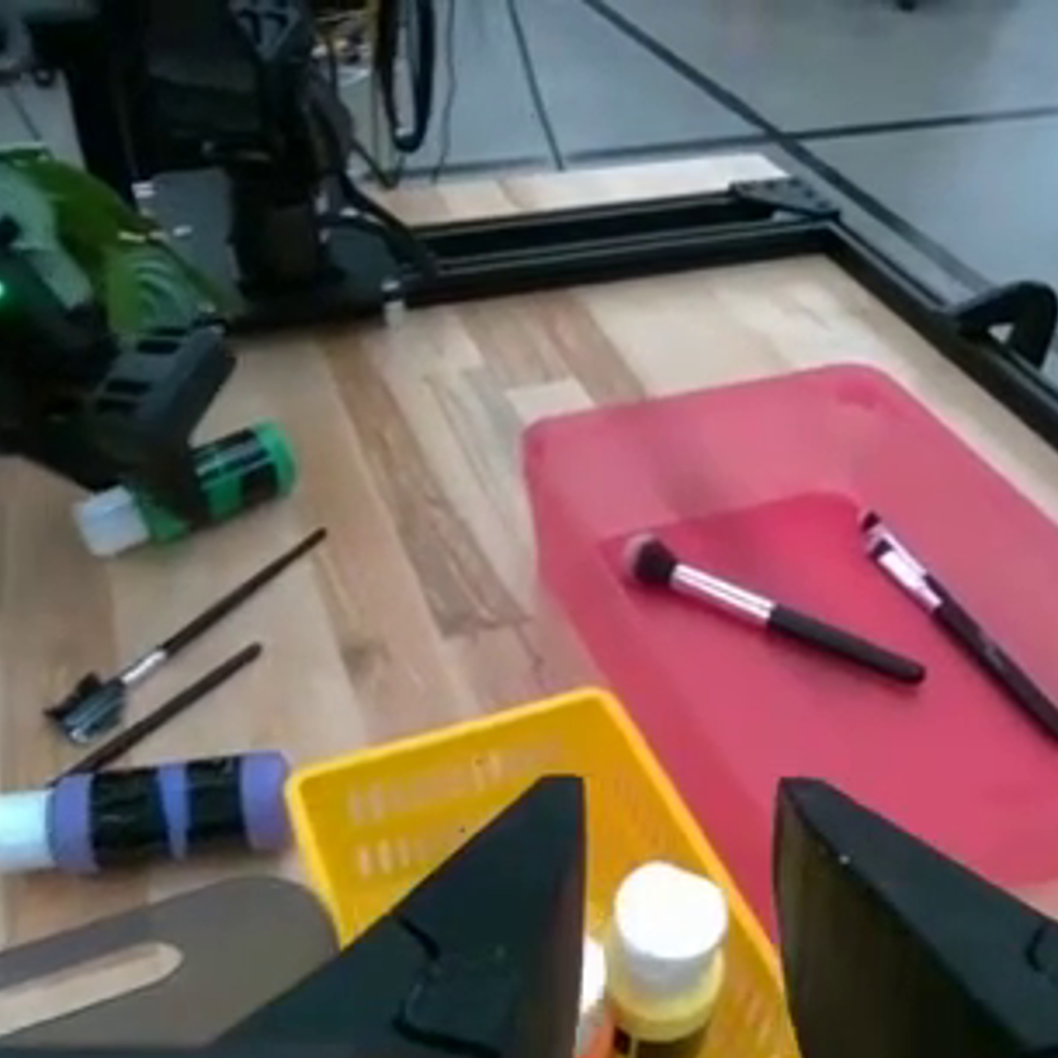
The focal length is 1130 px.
### The yellow basket or the red tray, which one's closer?
Of the yellow basket and the red tray, the one nearer the lens is the yellow basket.

### Would the white cap at (671, 907) make it through a 5 cm-wide passage? (yes/no)
Yes

### the depth at the white cap at (671, 907)? Roughly is fine.
Relative to the camera, the white cap at (671, 907) sits at a depth of 28 cm.

